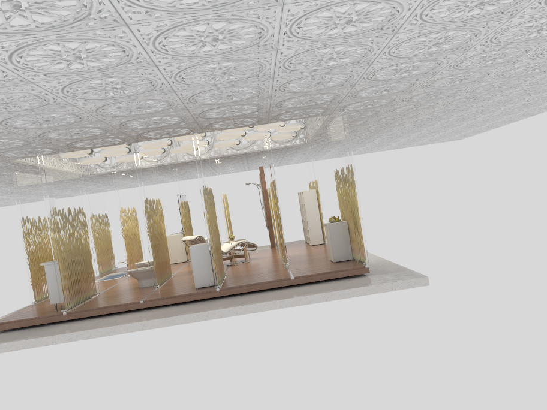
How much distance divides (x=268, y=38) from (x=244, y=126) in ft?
16.9

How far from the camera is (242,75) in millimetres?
6345

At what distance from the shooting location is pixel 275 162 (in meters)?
20.2

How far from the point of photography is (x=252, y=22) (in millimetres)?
4540

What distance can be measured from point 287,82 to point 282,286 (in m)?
3.42

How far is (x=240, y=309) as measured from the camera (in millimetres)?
7777

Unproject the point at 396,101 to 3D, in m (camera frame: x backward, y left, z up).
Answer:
(-9.90, -2.29, 1.93)

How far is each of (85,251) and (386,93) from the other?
6.17 metres

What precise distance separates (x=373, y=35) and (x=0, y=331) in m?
7.50

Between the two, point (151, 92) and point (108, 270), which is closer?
point (151, 92)

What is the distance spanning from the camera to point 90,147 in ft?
32.8

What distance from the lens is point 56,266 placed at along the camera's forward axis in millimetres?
8704

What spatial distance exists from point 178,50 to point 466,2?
2.68m

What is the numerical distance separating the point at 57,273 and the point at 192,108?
3539mm

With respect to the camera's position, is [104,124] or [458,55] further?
[104,124]

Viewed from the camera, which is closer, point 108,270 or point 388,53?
point 388,53

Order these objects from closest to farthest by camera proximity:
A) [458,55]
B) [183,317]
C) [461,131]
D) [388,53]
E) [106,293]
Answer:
1. [388,53]
2. [458,55]
3. [183,317]
4. [106,293]
5. [461,131]

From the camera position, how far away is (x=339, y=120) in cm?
909

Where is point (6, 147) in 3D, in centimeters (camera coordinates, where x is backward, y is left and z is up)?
(-873, 434, 93)

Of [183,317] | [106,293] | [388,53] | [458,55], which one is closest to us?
[388,53]

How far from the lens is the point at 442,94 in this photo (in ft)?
32.2

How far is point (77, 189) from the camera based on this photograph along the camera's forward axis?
10100 mm

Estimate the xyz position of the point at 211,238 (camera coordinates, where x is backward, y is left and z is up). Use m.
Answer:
(-8.79, 1.02, -0.55)
